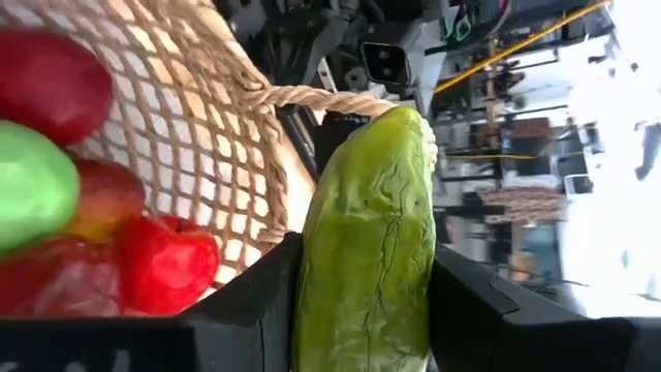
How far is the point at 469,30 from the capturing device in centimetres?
106.7

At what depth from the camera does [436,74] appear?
94.6 centimetres

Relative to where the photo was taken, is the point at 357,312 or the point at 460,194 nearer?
the point at 357,312

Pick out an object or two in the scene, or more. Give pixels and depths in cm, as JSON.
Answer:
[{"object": "long green vegetable", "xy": [372, 248], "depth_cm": 8.0}]

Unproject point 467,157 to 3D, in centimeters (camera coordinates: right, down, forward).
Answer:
(188.3, -42.0, 453.0)

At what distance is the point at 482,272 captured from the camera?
7.6 centimetres

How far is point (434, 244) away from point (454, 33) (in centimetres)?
118.3

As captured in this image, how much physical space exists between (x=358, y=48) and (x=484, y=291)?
11.25 inches

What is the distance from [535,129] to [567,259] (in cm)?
166.2

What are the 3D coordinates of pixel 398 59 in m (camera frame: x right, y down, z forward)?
(0.064, -0.117, 0.304)

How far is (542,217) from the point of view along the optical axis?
159.01 inches

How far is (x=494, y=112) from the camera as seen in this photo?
4.626 meters

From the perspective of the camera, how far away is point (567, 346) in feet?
0.150

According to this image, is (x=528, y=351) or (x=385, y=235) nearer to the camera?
(x=528, y=351)

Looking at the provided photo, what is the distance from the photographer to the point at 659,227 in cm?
361.4

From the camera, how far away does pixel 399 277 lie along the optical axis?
8.1 cm

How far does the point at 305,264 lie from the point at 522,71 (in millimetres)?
5463

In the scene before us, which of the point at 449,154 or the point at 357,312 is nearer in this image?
the point at 357,312
